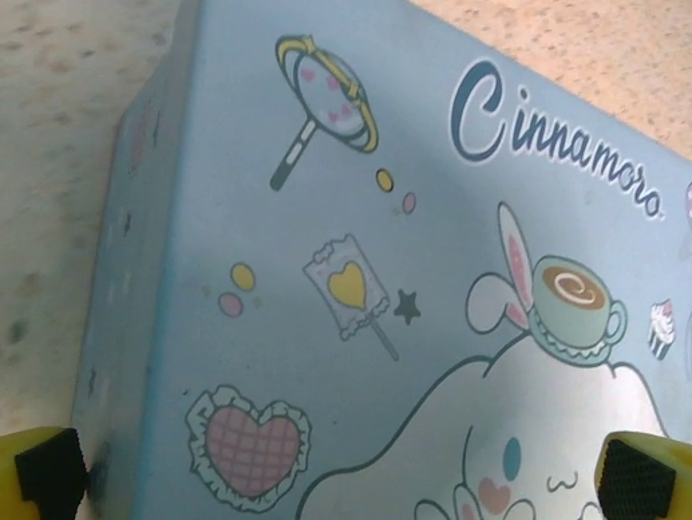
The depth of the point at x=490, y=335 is 106 mm.
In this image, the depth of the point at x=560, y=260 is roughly 118 mm.
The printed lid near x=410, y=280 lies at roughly 97 mm from the camera.
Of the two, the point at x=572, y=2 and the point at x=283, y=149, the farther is the point at x=572, y=2.
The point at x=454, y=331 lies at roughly 101 mm from the camera.
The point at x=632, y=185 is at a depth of 135 mm.
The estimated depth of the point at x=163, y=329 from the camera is 73 mm.
